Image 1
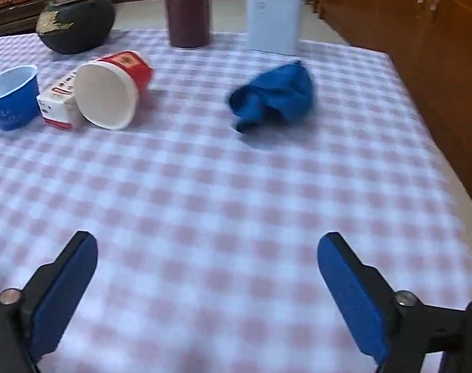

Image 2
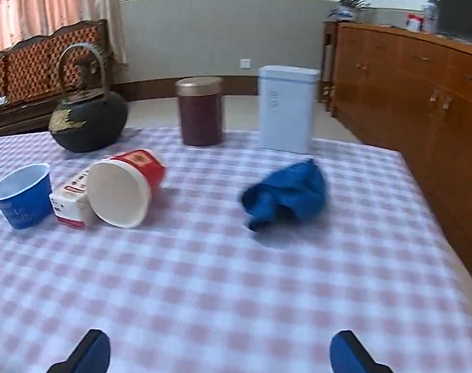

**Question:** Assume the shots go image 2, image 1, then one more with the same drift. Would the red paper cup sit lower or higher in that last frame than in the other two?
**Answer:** higher

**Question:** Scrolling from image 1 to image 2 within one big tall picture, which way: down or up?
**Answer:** up

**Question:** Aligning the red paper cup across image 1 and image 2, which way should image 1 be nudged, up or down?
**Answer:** down

